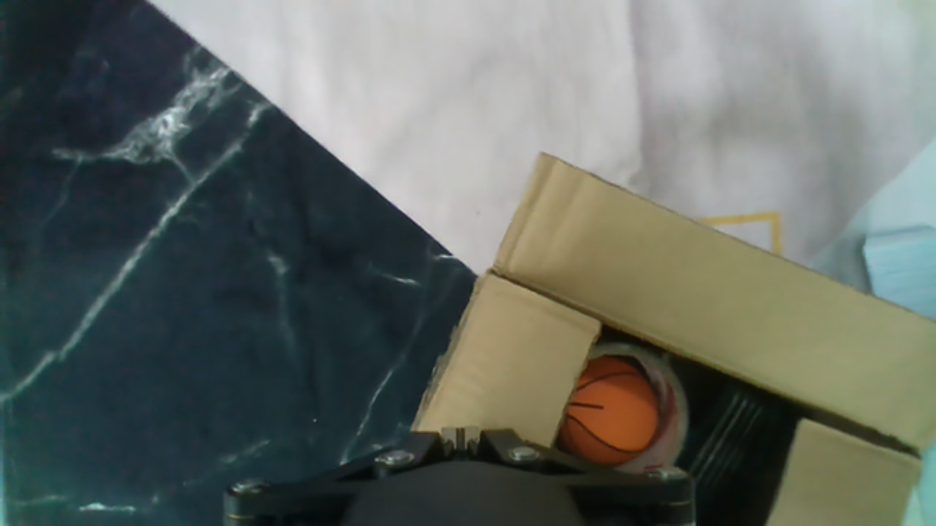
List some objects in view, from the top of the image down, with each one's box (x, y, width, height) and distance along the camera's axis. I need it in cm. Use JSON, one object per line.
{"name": "white cloth", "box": [154, 0, 485, 272], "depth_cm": 42.3}
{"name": "white cloth", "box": [633, 0, 303, 263], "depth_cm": 42.8}
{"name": "cardboard box", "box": [414, 155, 522, 371], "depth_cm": 27.0}
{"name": "orange mini basketball", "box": [559, 357, 101, 109], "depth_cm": 36.2}

